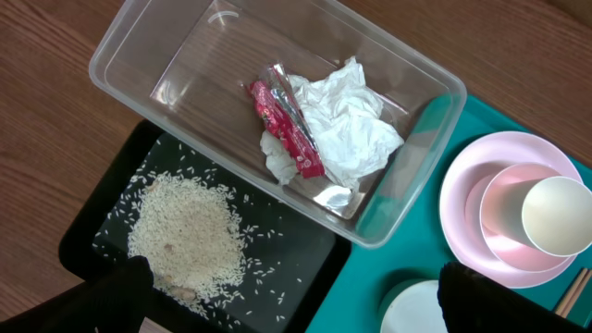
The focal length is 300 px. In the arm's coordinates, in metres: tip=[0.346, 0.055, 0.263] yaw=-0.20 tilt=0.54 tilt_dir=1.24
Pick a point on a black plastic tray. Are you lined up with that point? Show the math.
Black plastic tray: pixel (305, 268)
Going straight down, the gripper lands at: (279, 212)
Offset right in the image ≈ 0.032 m
Offset up in the image ≈ -0.067 m
Image right, in the arm's axes = (cos(yaw), sin(yaw)) = (cos(-0.20), sin(-0.20)) = (0.980, -0.199)
Image up, in the arm's axes = (-sin(yaw), cos(yaw)) = (0.199, 0.980)
Move = offset right · image right + offset up · image up = 0.032 · (0.980, -0.199) + (-0.067) · (0.199, 0.980) = (0.018, -0.072) m
Target = tip + move = (0.346, 0.055) + (0.018, -0.072) = (0.364, -0.017) m
Distance to move = √(0.018² + (-0.072)²) = 0.074 m
Lined up (within 0.02 m)? 0.074 ≥ 0.02, so no
